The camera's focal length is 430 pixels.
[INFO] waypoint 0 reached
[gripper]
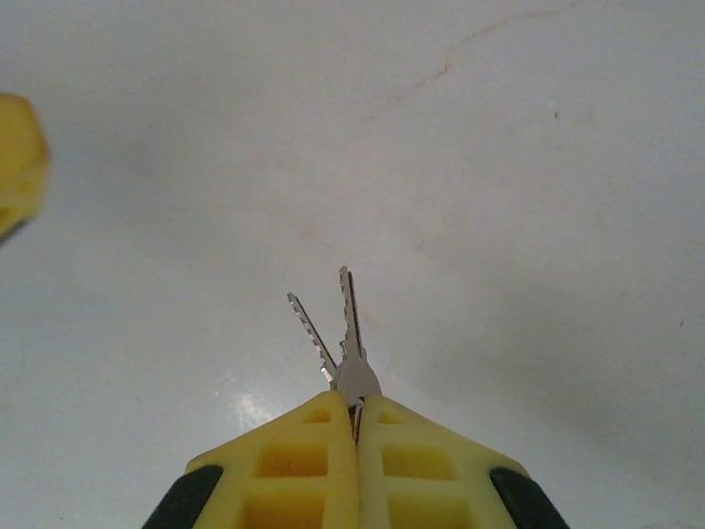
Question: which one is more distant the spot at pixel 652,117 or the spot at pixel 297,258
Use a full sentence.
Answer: Measured from the camera, the farther of the spot at pixel 652,117 and the spot at pixel 297,258 is the spot at pixel 297,258.

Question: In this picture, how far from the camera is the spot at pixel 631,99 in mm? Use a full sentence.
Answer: The spot at pixel 631,99 is at a depth of 135 millimetres.

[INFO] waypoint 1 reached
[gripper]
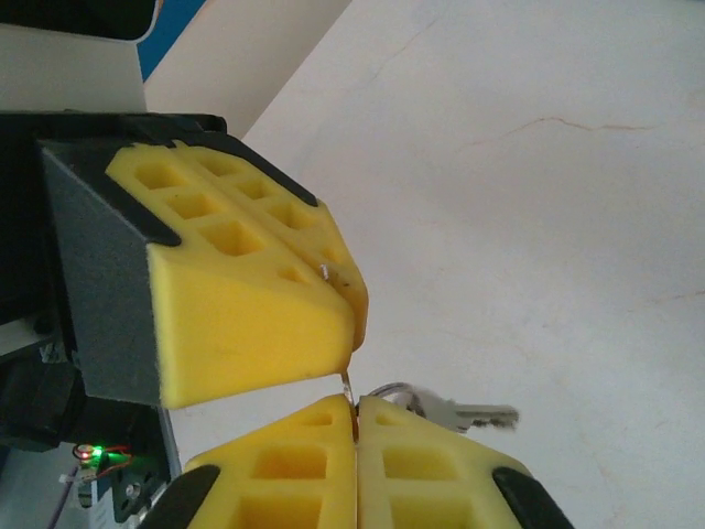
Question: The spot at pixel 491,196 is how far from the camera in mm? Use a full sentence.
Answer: From where the picture was taken, the spot at pixel 491,196 is about 304 millimetres away.

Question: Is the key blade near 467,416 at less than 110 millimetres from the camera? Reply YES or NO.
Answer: NO

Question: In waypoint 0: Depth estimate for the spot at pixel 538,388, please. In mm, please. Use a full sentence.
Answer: Measured from the camera, the spot at pixel 538,388 is 135 millimetres away.

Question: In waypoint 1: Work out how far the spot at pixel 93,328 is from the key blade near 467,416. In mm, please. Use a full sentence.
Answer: The actual distance between the spot at pixel 93,328 and the key blade near 467,416 is close to 210 millimetres.

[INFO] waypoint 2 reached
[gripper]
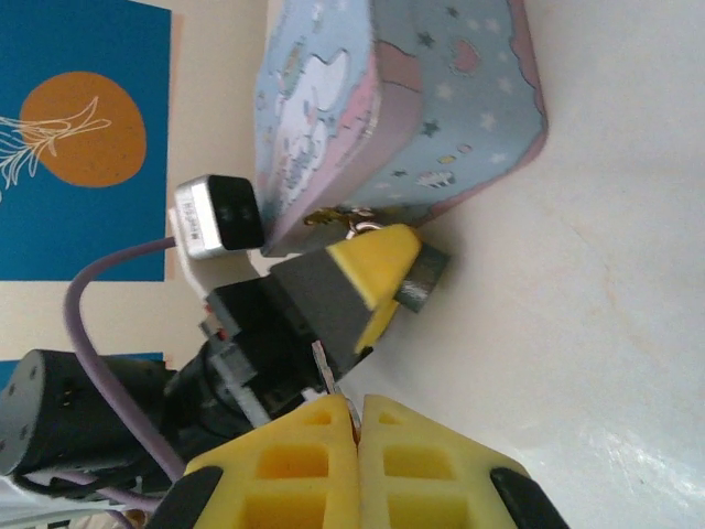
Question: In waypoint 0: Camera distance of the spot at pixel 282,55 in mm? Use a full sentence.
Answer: The picture puts the spot at pixel 282,55 at a depth of 188 millimetres.

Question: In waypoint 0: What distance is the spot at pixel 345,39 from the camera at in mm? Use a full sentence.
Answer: The z-distance from the camera to the spot at pixel 345,39 is 177 millimetres.

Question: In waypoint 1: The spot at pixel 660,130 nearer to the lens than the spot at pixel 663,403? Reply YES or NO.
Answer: NO

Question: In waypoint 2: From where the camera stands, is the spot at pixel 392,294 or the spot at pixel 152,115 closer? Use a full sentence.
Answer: Of the two, the spot at pixel 392,294 and the spot at pixel 152,115, the one nearest the camera is the spot at pixel 392,294.

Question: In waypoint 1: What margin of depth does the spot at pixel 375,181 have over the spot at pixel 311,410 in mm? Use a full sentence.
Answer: The difference in camera distance, the spot at pixel 375,181 minus the spot at pixel 311,410, is 308 millimetres.

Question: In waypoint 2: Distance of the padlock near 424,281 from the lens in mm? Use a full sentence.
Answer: In camera coordinates, the padlock near 424,281 has a depth of 202 millimetres.

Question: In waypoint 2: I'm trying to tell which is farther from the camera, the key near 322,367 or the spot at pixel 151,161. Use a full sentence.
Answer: Between the spot at pixel 151,161 and the key near 322,367, the one that lies farther from the camera is the spot at pixel 151,161.

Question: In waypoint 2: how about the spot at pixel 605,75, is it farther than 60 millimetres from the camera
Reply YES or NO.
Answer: YES

